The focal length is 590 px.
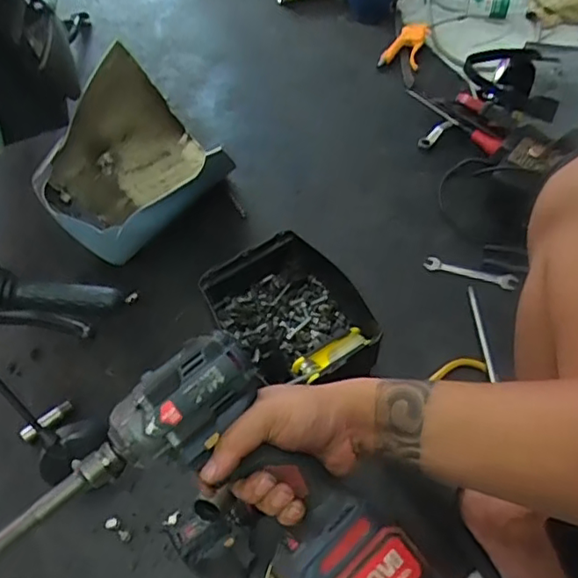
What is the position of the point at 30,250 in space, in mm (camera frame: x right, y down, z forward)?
(-429, -63, 974)

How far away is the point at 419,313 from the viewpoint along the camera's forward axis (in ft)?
3.08

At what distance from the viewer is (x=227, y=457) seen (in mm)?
429

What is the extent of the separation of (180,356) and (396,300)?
563 millimetres

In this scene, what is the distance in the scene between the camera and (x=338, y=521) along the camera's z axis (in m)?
0.44

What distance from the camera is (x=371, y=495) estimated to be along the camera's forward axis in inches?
29.43

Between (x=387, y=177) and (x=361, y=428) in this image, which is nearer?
(x=361, y=428)

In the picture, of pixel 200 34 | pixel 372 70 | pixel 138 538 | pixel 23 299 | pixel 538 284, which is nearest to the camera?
pixel 538 284

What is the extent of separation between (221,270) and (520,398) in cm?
46.1

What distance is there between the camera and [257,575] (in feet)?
2.39

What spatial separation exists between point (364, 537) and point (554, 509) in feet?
0.45

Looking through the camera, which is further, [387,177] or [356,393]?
[387,177]

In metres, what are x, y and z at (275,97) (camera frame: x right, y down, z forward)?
(-0.030, -0.424, 1.302)

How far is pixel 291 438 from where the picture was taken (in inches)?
17.08

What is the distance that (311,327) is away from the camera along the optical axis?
2.727 ft

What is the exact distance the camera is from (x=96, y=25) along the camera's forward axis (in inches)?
54.09

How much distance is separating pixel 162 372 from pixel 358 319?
17.26 inches

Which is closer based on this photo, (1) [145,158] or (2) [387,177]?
(1) [145,158]

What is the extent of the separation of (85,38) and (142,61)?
18.8cm

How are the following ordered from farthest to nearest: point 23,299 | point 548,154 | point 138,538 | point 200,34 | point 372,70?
point 200,34, point 372,70, point 548,154, point 138,538, point 23,299

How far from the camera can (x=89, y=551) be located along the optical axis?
2.489 ft

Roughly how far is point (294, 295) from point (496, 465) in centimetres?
47.5

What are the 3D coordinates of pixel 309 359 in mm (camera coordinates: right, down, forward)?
(27, 93, 774)
